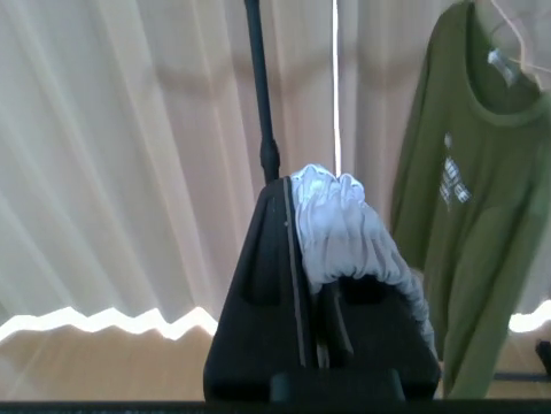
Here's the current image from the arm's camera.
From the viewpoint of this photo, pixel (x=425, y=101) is 26.3 in away.
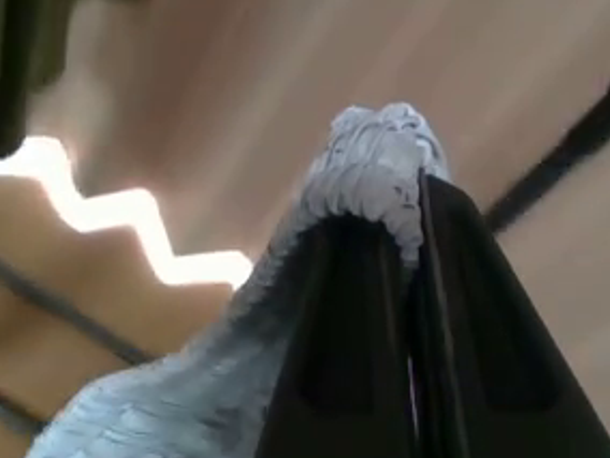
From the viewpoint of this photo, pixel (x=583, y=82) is 30.6 in away.
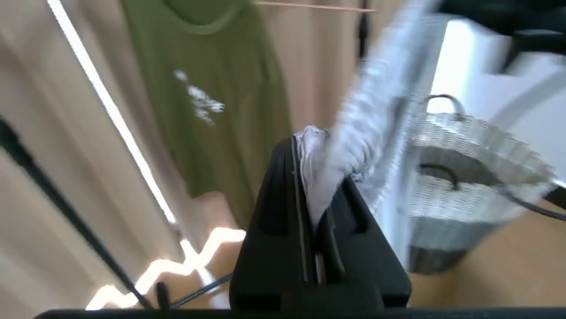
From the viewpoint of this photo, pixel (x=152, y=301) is 41.1 in away.
